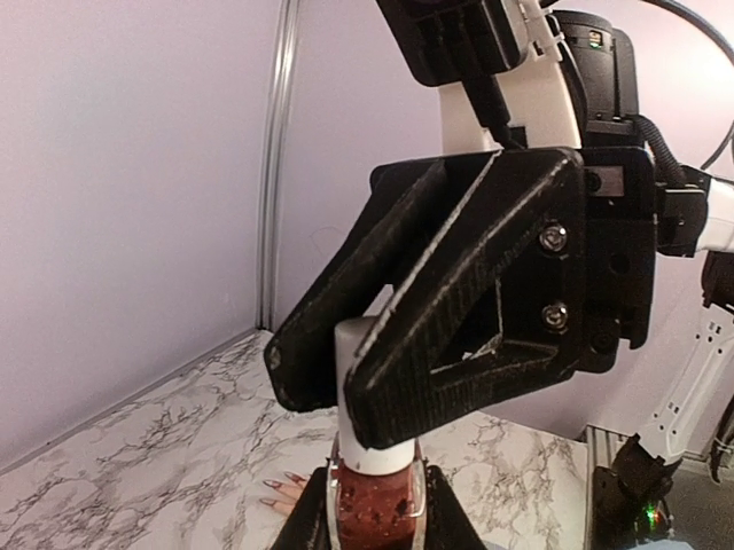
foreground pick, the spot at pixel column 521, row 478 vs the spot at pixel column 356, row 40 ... the spot at pixel column 521, row 478
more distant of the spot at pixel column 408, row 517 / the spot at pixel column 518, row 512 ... the spot at pixel column 518, row 512
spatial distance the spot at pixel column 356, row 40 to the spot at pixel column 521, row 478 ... 79cm
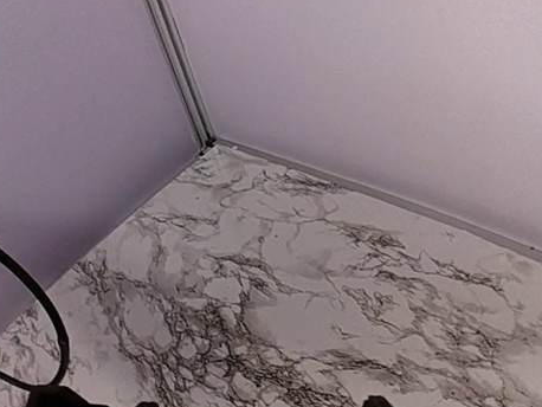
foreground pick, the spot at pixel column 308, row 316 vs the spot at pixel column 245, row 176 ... the spot at pixel column 308, row 316
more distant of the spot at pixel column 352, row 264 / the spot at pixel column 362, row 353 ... the spot at pixel column 352, row 264
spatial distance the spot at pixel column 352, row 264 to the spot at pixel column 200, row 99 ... 48cm
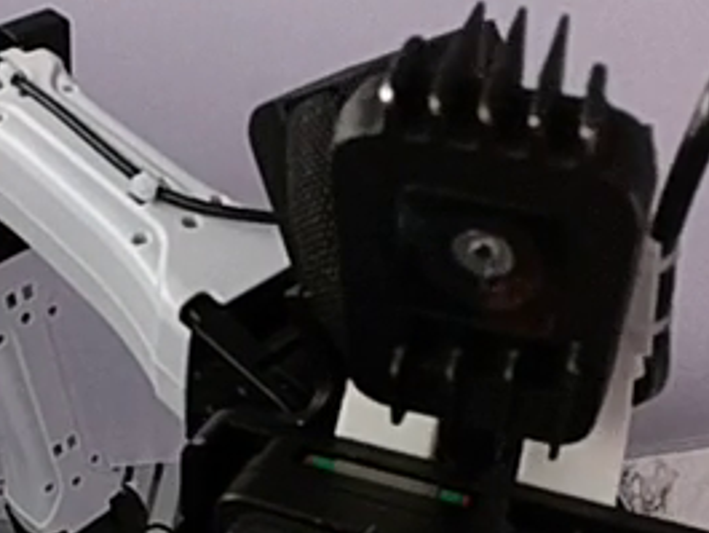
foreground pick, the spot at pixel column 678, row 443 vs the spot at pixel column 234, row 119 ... the spot at pixel column 234, row 119
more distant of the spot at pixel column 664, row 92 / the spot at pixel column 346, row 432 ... the spot at pixel column 664, row 92
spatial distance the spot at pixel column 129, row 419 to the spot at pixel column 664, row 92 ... 53cm
